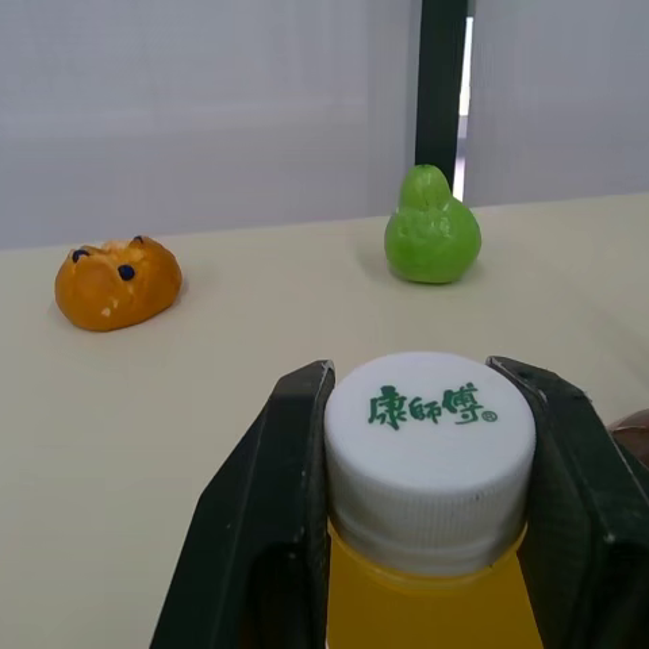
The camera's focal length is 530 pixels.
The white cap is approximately 27 millimetres in width.
